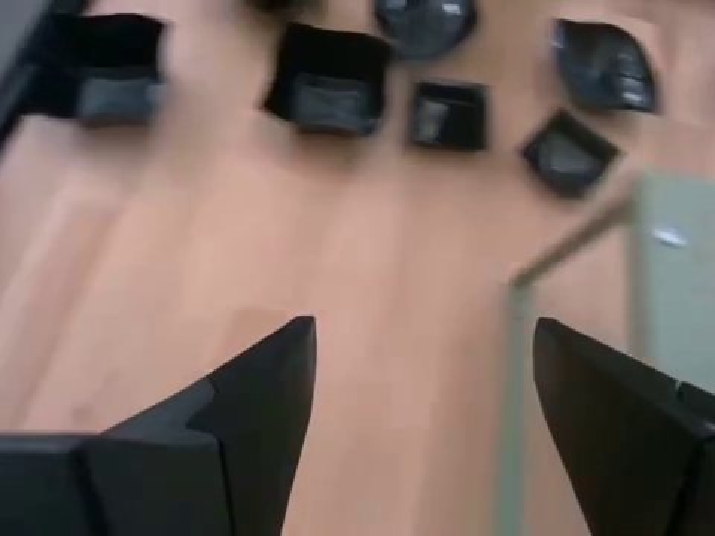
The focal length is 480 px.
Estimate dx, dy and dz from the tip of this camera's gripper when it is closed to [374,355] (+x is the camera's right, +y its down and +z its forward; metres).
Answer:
(-0.004, 0.039, 0.208)

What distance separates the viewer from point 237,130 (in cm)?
36.5

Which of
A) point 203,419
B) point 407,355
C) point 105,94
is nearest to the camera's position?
point 203,419

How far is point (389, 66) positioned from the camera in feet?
1.19

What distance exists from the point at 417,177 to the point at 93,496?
1.122ft

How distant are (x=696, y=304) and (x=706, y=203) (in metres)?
0.05

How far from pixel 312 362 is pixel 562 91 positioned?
0.39m

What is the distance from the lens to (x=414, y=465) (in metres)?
0.29

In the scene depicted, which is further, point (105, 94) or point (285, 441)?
point (105, 94)

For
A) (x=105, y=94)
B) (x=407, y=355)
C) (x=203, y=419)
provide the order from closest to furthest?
(x=203, y=419), (x=407, y=355), (x=105, y=94)

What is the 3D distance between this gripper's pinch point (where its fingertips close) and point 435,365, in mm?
215

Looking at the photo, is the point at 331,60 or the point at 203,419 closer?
the point at 203,419

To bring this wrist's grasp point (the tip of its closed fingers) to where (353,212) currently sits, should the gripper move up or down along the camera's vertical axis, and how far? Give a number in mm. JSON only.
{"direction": "up", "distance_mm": 58}

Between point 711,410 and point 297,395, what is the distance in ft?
0.21

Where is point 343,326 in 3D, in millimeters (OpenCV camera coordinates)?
(-9, 39, 321)

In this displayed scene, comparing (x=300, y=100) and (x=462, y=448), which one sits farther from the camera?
(x=300, y=100)

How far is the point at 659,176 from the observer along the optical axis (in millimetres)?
194

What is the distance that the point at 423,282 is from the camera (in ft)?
1.10

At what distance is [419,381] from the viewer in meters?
0.31

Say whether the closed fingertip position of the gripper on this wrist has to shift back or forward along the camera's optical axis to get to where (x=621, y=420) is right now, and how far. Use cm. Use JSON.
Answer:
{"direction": "back", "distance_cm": 3.6}

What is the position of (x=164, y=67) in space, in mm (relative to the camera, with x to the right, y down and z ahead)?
(-149, -155, 381)

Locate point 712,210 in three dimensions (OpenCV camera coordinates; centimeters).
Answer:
(14.6, -2.4, 19.0)

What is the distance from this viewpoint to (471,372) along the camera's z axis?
0.32m

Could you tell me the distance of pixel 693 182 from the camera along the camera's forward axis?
19.4 centimetres

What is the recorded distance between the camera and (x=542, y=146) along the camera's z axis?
1.201 ft

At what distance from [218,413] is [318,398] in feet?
0.82

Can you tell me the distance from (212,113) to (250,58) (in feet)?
0.20
